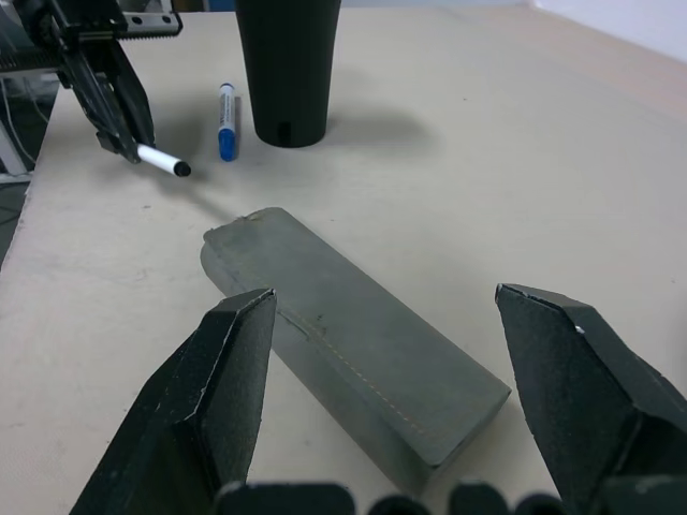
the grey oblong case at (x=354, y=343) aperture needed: 5.6 centimetres
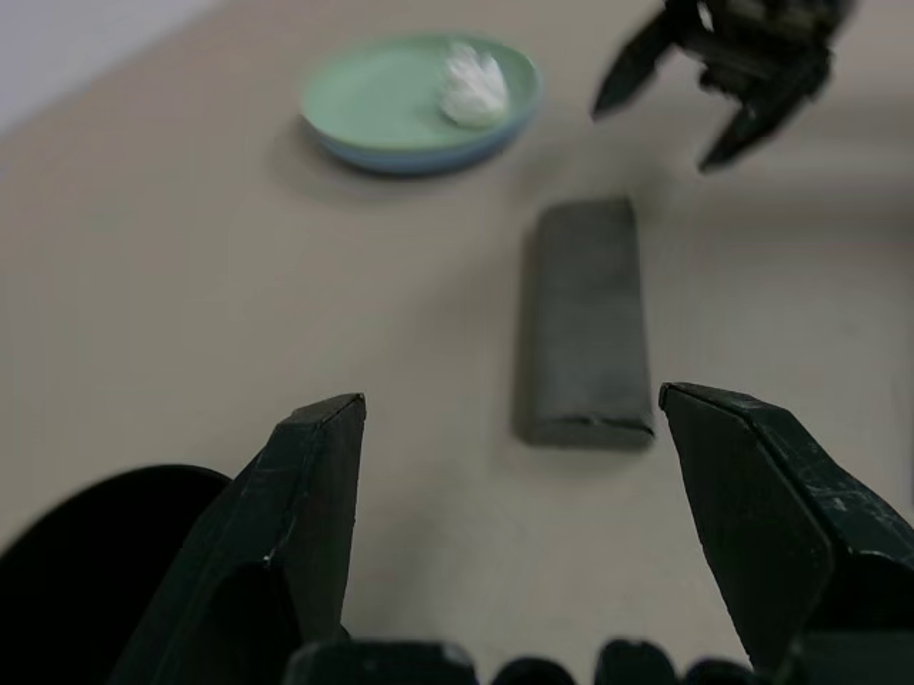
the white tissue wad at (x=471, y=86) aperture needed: 5.0 centimetres
